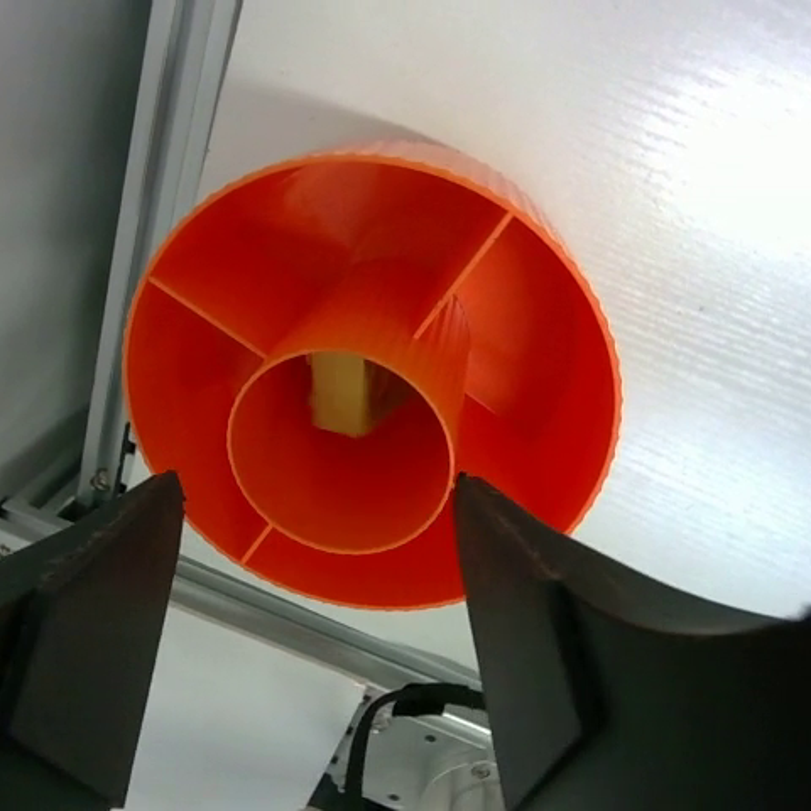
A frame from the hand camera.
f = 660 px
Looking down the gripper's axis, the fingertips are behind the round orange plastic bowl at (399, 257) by 119mm.
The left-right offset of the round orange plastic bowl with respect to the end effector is 28mm right.
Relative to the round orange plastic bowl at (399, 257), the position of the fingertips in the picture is lower.
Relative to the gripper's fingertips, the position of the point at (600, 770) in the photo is lower.
